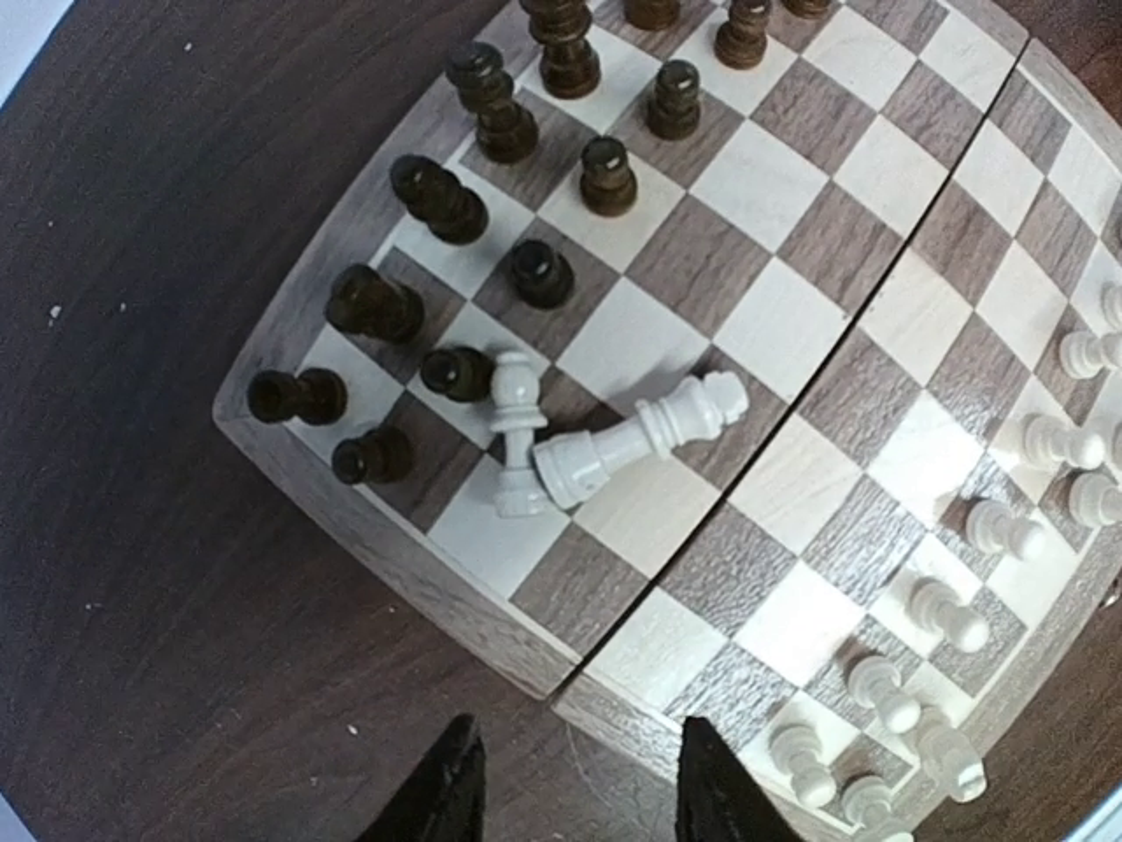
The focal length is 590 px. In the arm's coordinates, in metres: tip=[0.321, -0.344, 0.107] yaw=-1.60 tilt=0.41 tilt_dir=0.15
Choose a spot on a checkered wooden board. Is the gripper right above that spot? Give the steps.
Checkered wooden board: pixel (793, 586)
Spot straight below the gripper: (601, 620)
Offset right in the image ≈ 0.055 m
Offset up in the image ≈ 0.010 m
Image right, in the arm's axes = (cos(yaw), sin(yaw)) = (cos(-1.60), sin(-1.60)) = (-0.029, -1.000)
Image up, in the arm's axes = (-sin(yaw), cos(yaw)) = (1.000, -0.029)
Move = offset right × image right + offset up × image up = 0.055 × (-0.029, -1.000) + 0.010 × (1.000, -0.029) = (0.008, -0.055) m
Target = tip + move = (0.321, -0.344) + (0.008, -0.055) = (0.329, -0.399) m
Distance to move = √(0.008² + (-0.055)²) = 0.056 m
Lined up (within 0.02 m)? 0.056 ≥ 0.02, so no
